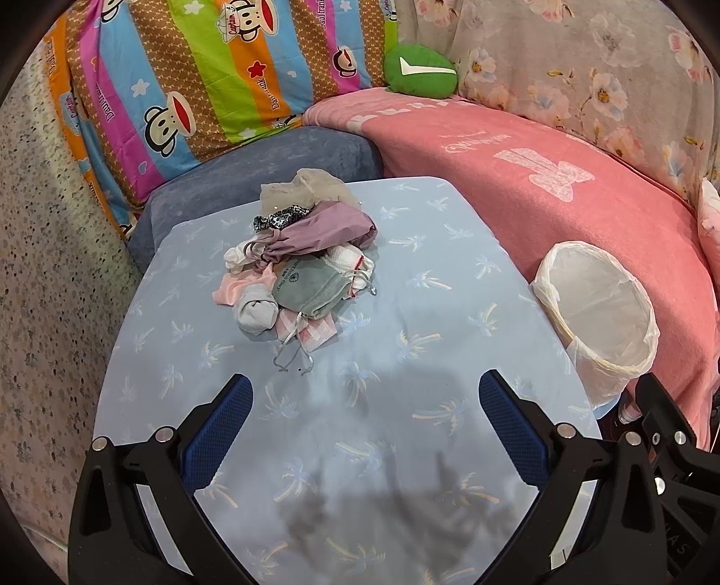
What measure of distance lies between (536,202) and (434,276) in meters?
0.289

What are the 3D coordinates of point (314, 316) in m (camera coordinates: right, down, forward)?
(-0.055, 0.023, 0.292)

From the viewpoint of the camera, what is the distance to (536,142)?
0.619 m

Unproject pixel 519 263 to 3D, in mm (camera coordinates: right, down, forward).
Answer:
(326, -66, 522)

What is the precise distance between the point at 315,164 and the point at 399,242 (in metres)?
0.468

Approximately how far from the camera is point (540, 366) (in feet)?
0.858

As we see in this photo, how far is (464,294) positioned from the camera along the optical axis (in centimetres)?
33.9

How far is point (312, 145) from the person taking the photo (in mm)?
784

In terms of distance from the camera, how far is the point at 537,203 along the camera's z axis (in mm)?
435

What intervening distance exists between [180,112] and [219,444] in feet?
3.279

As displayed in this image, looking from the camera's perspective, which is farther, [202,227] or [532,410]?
[202,227]

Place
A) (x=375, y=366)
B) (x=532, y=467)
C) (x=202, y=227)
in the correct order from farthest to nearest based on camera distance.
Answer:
1. (x=202, y=227)
2. (x=375, y=366)
3. (x=532, y=467)

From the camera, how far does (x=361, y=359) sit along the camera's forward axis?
0.292m

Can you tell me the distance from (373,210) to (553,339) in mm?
355

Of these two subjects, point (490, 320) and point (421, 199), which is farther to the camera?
point (421, 199)

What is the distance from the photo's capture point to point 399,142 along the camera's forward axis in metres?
0.666

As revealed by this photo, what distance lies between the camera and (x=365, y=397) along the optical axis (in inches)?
10.40

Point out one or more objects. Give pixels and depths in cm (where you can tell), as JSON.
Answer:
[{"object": "plastic bag", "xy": [599, 311], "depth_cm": 39.3}, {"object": "green pillow", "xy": [419, 72], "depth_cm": 93.6}, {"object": "blue-grey seat cushion", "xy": [252, 171], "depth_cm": 68.4}, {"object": "striped monkey-print cushion", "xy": [203, 77]}, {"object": "light blue palm-print cover", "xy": [405, 315], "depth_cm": 32.5}]
